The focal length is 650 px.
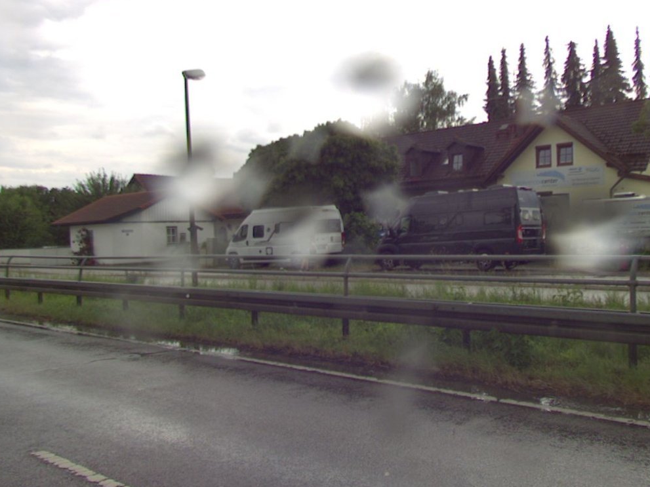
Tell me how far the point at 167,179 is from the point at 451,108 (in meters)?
31.2

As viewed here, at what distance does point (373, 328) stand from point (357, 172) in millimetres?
21809

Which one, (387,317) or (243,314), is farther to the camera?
(243,314)

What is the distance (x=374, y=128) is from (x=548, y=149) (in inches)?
1320

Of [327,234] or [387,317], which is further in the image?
[327,234]

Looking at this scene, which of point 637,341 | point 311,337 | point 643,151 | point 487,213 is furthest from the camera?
point 643,151

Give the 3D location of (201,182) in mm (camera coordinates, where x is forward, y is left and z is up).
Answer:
(61848, 11573, 5594)

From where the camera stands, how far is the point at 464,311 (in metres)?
7.62

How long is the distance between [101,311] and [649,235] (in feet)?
57.0

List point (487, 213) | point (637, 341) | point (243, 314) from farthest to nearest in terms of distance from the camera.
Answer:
point (487, 213)
point (243, 314)
point (637, 341)

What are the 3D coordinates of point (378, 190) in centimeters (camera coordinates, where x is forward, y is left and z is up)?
(3253, -267, 257)

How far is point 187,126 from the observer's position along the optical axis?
15.2 metres

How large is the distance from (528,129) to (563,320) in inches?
1310

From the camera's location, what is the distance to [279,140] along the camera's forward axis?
3427cm

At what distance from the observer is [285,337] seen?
968cm

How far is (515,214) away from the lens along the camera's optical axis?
20991 mm

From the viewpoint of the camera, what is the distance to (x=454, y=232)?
2246 centimetres

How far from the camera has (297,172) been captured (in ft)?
101

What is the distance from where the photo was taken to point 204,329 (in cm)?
1057

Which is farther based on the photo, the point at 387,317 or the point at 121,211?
the point at 121,211

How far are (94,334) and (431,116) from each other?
5941 cm

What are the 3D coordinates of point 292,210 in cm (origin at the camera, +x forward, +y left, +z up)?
(2754, 135, 137)

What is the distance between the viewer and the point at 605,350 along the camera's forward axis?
25.4 ft
